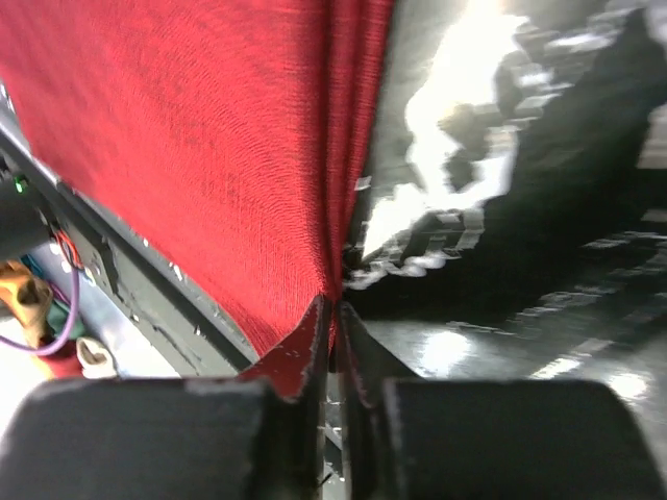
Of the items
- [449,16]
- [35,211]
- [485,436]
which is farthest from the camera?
[35,211]

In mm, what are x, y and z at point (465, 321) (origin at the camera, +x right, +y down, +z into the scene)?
(36, 19, 115)

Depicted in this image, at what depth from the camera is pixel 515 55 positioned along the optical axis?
0.073 metres

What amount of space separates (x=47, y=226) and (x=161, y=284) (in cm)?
14.8

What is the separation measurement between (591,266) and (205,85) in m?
0.120

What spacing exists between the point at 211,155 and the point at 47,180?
27.2cm

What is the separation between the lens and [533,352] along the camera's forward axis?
0.346 ft

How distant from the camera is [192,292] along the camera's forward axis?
0.256m

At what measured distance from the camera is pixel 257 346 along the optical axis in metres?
0.207

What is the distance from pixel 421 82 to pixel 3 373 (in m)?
0.940

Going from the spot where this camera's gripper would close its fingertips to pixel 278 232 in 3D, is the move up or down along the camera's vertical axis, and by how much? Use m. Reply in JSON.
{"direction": "up", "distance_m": 0.027}

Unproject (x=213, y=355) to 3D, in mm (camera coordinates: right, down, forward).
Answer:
(-87, 71, 283)

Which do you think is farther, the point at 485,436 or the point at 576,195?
the point at 576,195

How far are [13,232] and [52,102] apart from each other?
15.6 cm

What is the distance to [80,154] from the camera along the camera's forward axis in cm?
24.9

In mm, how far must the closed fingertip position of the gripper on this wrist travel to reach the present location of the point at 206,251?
82

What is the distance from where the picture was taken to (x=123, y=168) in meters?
0.215

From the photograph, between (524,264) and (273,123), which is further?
(273,123)

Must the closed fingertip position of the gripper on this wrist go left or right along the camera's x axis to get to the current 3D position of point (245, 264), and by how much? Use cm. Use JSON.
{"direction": "left", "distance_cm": 3.8}

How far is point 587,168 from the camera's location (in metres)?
0.075

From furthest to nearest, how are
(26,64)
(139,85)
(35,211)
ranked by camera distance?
(35,211) → (26,64) → (139,85)

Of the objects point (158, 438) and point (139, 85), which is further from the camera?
point (139, 85)

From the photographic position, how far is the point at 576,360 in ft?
0.322

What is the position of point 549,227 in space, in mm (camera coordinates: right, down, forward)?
(45, -6, 86)

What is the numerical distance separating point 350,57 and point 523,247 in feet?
0.192

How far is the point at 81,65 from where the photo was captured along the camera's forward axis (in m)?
0.184

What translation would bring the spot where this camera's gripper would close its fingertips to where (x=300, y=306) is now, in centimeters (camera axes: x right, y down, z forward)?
(-1.3, 0.1, 1.2)
